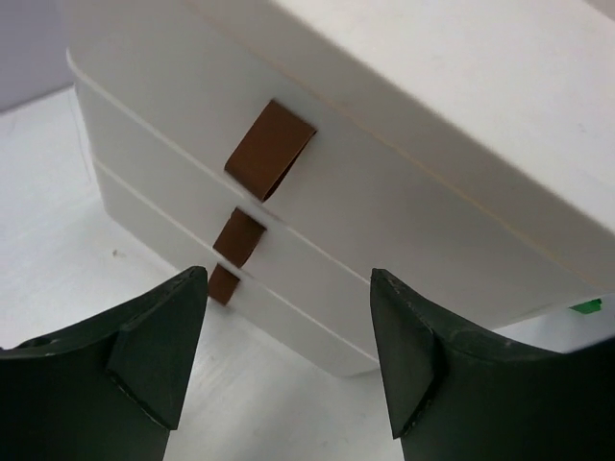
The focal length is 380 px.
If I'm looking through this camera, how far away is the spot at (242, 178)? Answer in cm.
14.2 cm.
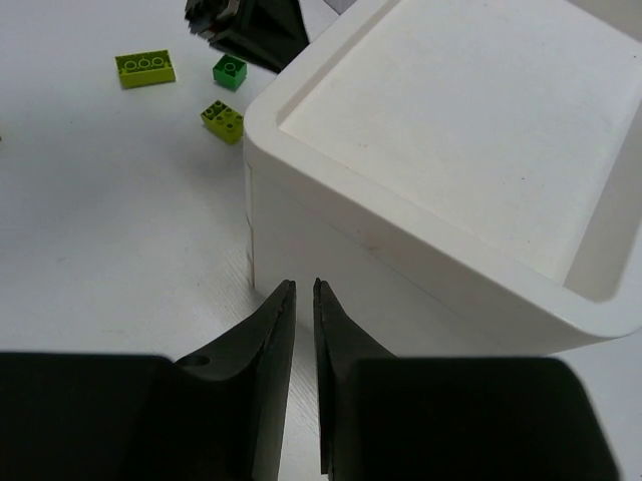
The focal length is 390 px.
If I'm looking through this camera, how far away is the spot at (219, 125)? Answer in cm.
46.4 cm.
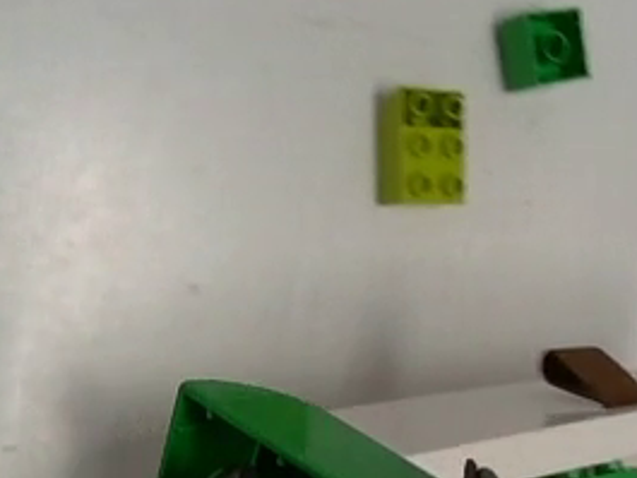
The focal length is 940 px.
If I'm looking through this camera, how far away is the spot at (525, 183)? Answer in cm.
44.3 cm.
